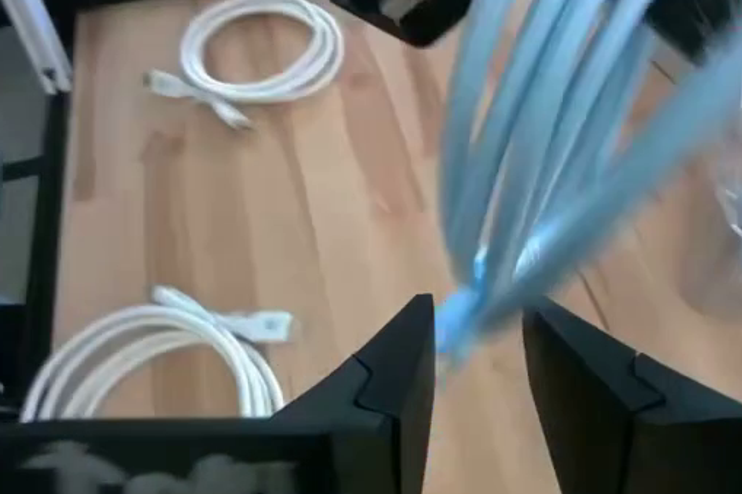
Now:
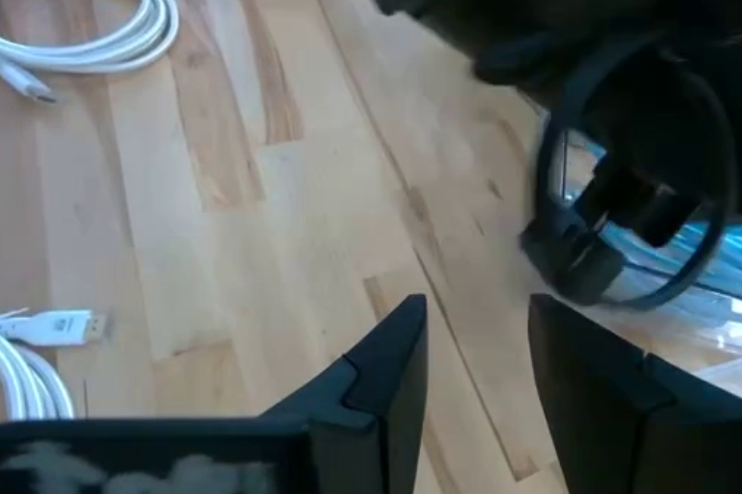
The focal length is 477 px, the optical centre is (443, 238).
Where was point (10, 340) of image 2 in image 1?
[237, 338]
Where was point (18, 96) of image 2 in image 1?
[227, 128]
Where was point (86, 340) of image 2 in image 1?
[289, 339]
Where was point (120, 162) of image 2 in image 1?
[303, 180]
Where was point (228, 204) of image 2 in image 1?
[394, 216]
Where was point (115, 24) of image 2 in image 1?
[294, 57]
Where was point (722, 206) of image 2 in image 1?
moved
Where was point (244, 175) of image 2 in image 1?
[406, 187]
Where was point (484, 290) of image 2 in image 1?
[646, 300]
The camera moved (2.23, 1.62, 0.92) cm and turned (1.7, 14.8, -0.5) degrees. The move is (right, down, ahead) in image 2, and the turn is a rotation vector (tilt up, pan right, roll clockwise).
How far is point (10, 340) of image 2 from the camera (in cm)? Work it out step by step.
Match in image 1: (237, 338)
Lens distortion: small
Without the rotation = (237, 338) rotated by (-1.7, -14.8, 0.5) degrees = (65, 368)
Parallax in x = 65 - 10 = 55 px
Pixels from centre = 65 - 443 = -378 px
Depth = (focal length × move right - pixels from centre × move ahead) / parallax = (477 × 2.23 - (-378) × 0.92) / 55 = (1063.71 - (-347.76)) / 55 = 1411.47 / 55 = 25.7 cm
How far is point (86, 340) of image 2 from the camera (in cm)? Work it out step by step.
Match in image 1: (289, 339)
Lens distortion: small
Without the rotation = (289, 339) rotated by (-1.7, -14.8, 0.5) degrees = (134, 366)
Parallax in x = 134 - 86 = 48 px
Pixels from centre = 134 - 443 = -309 px
Depth = (focal length × move right - pixels from centre × move ahead) / parallax = (477 × 2.23 - (-309) × 0.92) / 48 = (1063.71 - (-284.28)) / 48 = 1347.99 / 48 = 28.1 cm
